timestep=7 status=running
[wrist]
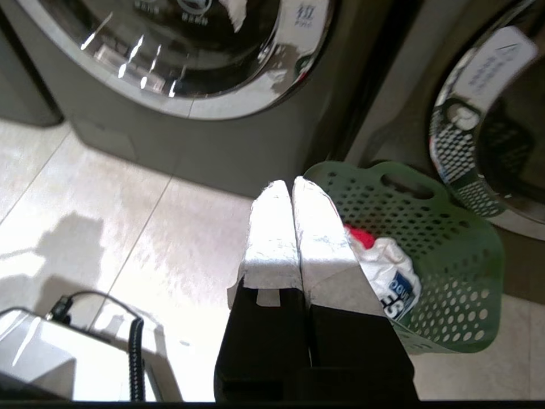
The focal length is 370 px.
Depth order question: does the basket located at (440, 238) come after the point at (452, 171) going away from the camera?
yes
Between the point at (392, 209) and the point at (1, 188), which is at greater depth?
the point at (1, 188)
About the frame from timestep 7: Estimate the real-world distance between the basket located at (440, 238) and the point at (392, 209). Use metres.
0.125m
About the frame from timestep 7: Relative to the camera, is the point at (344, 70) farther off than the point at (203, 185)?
no
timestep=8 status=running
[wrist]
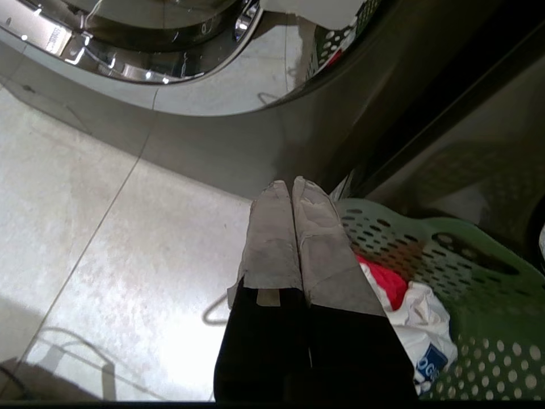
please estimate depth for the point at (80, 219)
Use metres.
0.713m
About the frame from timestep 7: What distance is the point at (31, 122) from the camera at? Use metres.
1.003m
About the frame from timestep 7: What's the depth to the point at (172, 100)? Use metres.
0.715m
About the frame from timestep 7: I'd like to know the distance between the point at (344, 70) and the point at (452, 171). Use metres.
0.252m
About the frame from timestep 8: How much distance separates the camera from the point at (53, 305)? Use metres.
0.670m
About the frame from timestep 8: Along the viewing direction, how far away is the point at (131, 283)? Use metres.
0.694m
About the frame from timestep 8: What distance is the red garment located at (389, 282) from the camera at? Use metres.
0.639m
